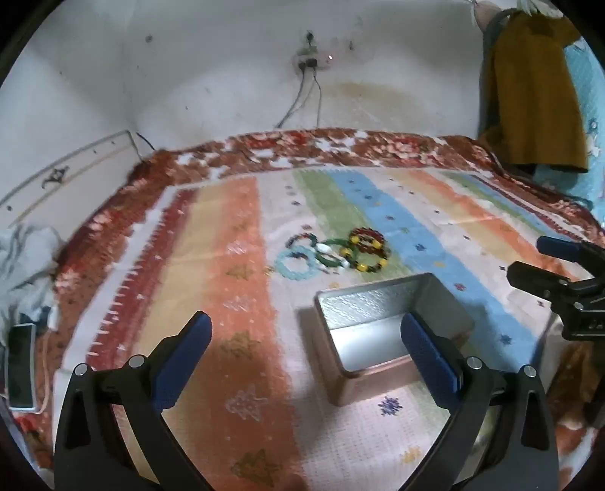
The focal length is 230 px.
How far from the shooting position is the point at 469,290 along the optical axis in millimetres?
298

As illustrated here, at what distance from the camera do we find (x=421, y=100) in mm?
1012

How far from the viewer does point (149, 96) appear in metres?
0.793

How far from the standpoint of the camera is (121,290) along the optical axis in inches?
11.52

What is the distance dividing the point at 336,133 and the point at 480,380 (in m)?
1.148

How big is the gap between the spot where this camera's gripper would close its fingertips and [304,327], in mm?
143

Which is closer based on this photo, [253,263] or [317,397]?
[317,397]

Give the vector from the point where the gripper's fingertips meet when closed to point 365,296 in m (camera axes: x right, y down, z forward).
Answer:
(0.062, 0.015, 0.106)

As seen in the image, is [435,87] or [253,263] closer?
[253,263]

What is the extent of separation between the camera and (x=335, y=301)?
0.230m

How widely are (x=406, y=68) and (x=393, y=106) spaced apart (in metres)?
0.263

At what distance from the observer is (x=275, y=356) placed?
22.7 cm

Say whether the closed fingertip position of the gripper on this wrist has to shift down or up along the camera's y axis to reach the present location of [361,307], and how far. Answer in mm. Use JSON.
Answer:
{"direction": "down", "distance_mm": 29}

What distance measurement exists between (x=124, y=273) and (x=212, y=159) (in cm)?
66.4

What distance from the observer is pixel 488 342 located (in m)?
0.214

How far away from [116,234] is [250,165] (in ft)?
1.748

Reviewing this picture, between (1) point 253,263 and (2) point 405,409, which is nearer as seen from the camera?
(2) point 405,409

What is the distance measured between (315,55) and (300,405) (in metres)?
1.255

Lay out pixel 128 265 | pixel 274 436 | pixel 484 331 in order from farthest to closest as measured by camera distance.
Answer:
pixel 128 265 > pixel 484 331 > pixel 274 436

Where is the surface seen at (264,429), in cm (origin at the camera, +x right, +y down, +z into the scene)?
(-3.7, 15.9, 15.8)

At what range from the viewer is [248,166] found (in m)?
0.808

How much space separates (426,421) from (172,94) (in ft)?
4.595

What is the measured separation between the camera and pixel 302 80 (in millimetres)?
912

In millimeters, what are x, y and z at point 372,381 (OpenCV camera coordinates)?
(53, 107, 160)

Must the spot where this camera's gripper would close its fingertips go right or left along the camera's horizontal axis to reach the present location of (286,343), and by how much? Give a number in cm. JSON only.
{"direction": "left", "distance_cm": 2.2}

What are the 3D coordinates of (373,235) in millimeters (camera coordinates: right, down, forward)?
(130, -27, 436)

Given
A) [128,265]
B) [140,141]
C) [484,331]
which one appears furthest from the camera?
[140,141]
